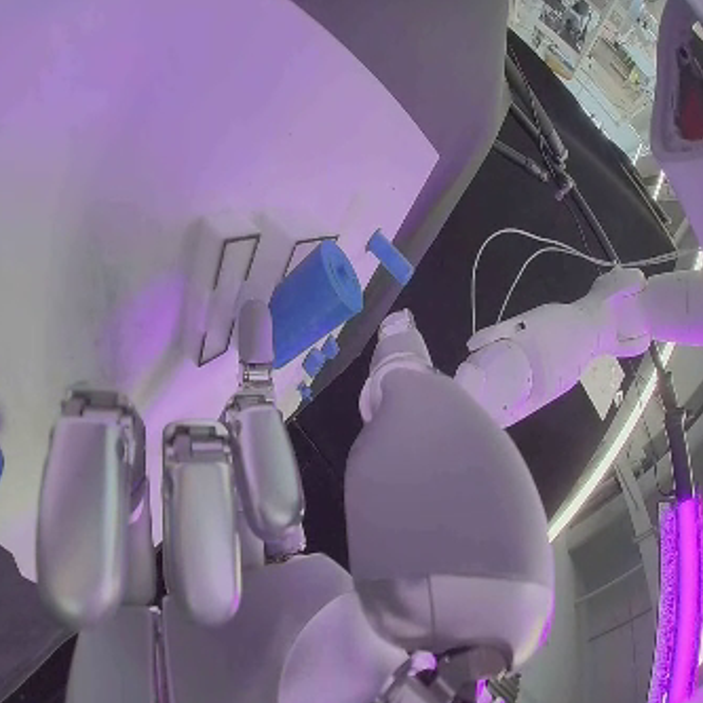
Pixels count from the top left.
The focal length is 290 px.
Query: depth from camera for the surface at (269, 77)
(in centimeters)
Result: approx. 7.3 cm
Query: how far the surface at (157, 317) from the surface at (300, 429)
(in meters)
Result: approx. 0.984 m
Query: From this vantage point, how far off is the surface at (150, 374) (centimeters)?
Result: approx. 10.4 cm
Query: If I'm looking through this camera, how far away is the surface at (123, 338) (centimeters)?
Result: approx. 8.0 cm
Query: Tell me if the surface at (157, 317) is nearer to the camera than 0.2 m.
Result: yes
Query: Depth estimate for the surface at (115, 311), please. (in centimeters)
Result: approx. 7.1 cm
